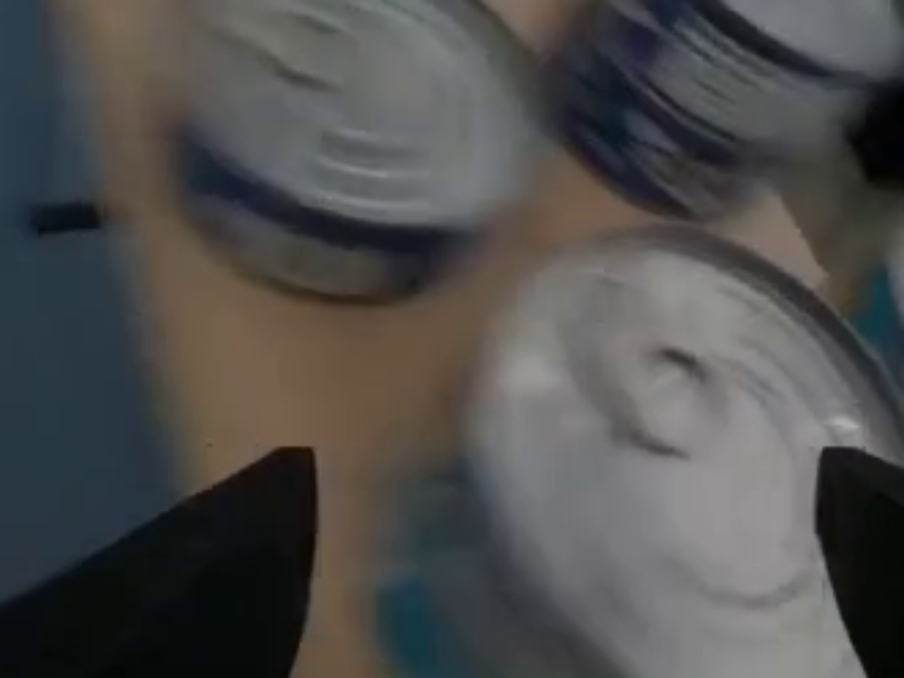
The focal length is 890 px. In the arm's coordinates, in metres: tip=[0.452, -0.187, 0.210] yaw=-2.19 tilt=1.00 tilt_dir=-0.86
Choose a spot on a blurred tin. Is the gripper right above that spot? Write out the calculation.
Blurred tin: at (663, 491)
Where the gripper would land: (525, 518)
Offset right in the picture ≈ 0.020 m
Offset up in the picture ≈ 0.006 m
Picture right, in the arm's axes = (cos(yaw), sin(yaw)) = (cos(-2.19), sin(-2.19)) = (-0.580, -0.814)
Picture up, in the arm's axes = (-sin(yaw), cos(yaw)) = (0.814, -0.580)
Move = offset right × picture right + offset up × picture up = 0.020 × (-0.580, -0.814) + 0.006 × (0.814, -0.580) = (-0.007, -0.020) m
New position = tip + move = (0.452, -0.187) + (-0.007, -0.020) = (0.445, -0.207) m
Length of the move = √((-0.007)² + (-0.020)²) = 0.021 m
Lined up (within 0.02 m)? 0.021 ≥ 0.02, so no
